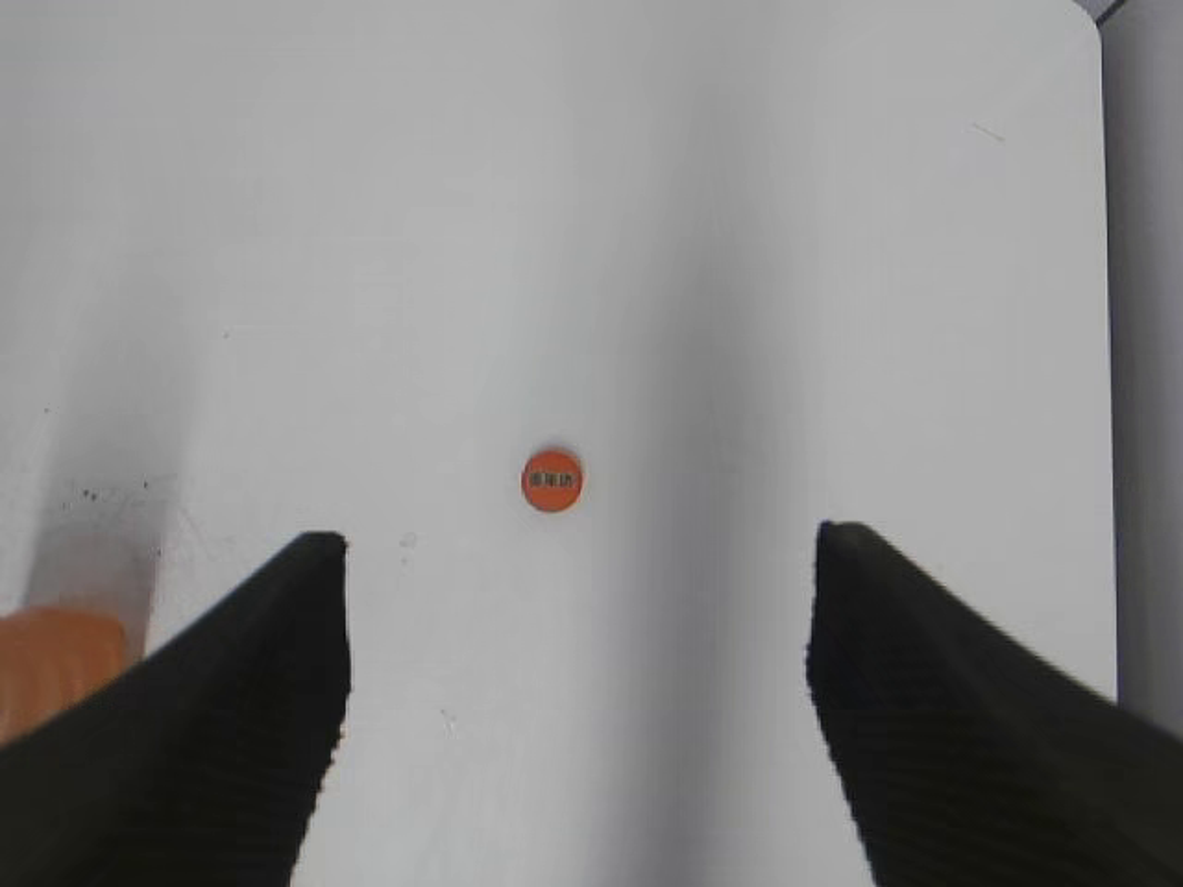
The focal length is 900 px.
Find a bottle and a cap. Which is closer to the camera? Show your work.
Bottle: pixel (58, 645), depth ~ 37.3 cm
Cap: pixel (551, 483), depth ~ 43.3 cm
Depths: 37.3 < 43.3
Answer: bottle
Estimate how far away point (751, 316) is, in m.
0.446
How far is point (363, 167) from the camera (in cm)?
45.2
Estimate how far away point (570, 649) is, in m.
0.424
